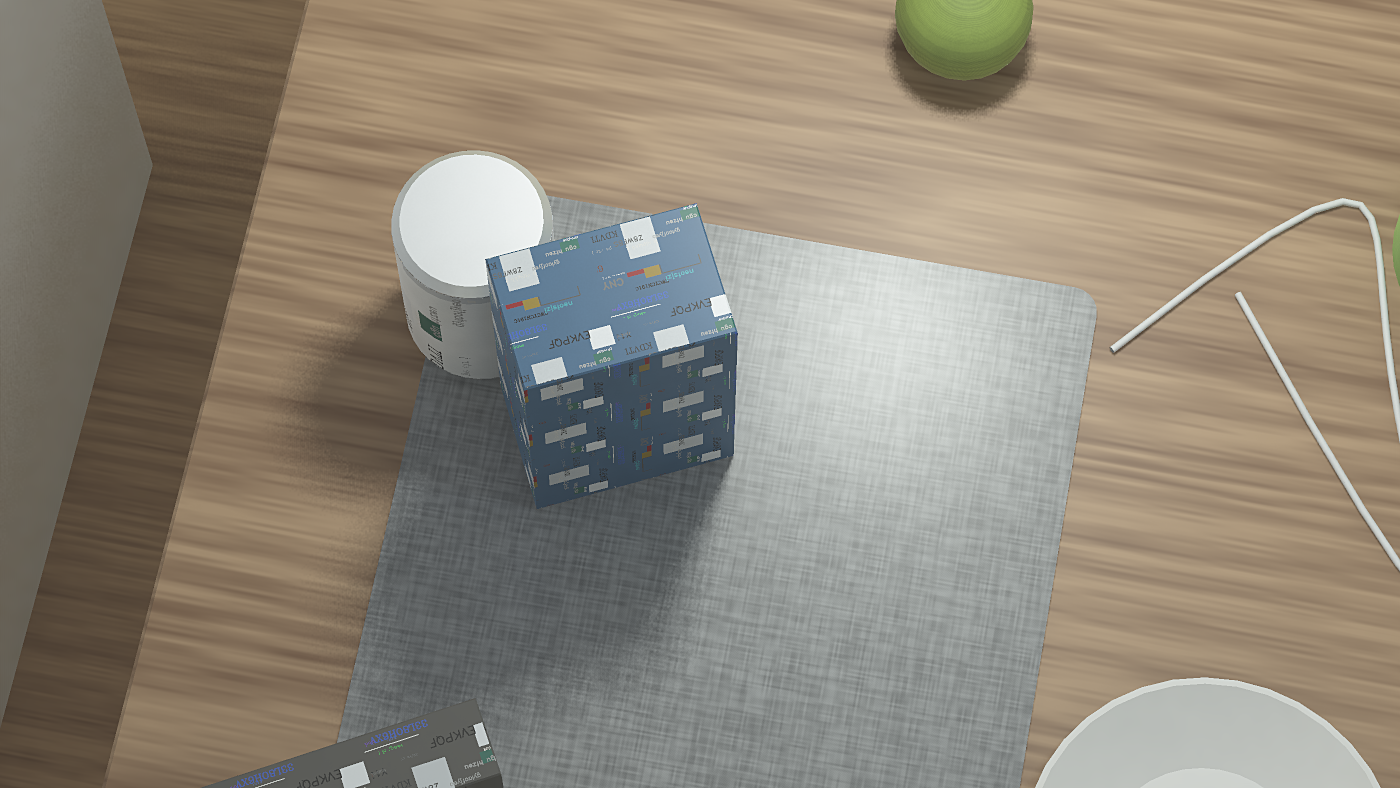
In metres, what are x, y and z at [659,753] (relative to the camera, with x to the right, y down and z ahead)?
(-0.019, 0.167, 1.797)

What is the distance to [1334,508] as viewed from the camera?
6.047 ft

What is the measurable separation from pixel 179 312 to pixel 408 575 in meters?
0.88

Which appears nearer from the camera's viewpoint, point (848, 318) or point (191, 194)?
point (848, 318)

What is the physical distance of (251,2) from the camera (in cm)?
274.8

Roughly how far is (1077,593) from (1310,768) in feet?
0.45

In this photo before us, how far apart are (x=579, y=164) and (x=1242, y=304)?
1.086 feet

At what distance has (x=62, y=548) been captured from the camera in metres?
2.60

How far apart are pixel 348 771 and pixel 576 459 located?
0.587 feet

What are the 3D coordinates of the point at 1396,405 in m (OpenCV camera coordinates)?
(0.334, 0.006, 1.858)

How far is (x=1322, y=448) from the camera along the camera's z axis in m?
1.85

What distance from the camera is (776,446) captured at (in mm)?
1851

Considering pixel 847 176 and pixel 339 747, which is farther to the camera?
pixel 847 176

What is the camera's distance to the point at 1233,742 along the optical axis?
1.79 meters

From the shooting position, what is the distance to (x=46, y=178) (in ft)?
7.90

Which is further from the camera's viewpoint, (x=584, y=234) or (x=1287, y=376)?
(x=1287, y=376)

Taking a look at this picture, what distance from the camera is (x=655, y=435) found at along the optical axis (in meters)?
1.79
